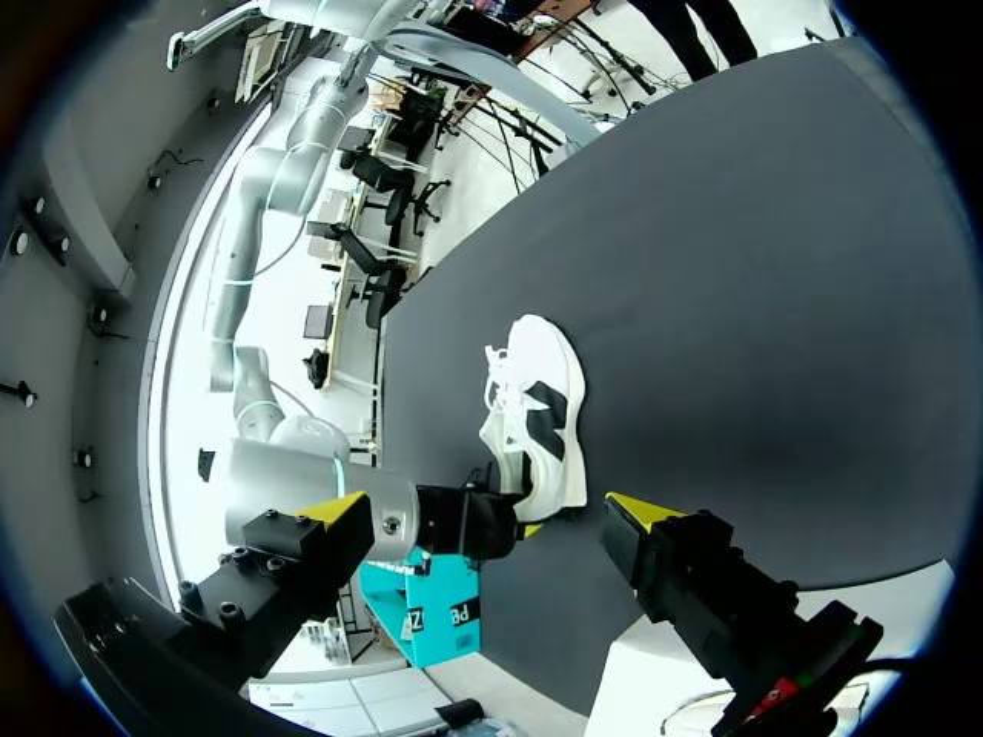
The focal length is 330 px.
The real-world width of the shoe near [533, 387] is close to 12 centimetres.
